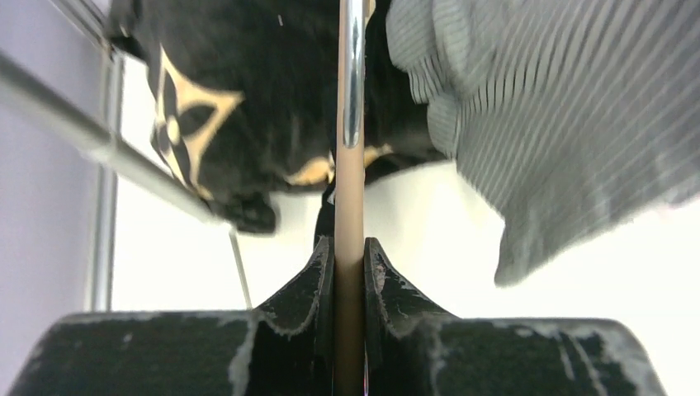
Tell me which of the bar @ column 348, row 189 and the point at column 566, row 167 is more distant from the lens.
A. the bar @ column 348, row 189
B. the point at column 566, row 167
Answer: B. the point at column 566, row 167
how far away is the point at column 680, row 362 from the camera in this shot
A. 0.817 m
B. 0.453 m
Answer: B. 0.453 m
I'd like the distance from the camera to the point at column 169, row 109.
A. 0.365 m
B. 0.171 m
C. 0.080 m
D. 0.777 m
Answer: A. 0.365 m
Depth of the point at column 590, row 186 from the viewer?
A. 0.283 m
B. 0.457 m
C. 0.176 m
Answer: C. 0.176 m
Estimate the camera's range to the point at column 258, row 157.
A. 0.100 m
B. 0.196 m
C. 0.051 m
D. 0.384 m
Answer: D. 0.384 m
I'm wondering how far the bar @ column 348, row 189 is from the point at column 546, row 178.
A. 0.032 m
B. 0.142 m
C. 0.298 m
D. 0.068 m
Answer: B. 0.142 m
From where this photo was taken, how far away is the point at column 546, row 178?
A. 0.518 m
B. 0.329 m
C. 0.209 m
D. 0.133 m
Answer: C. 0.209 m
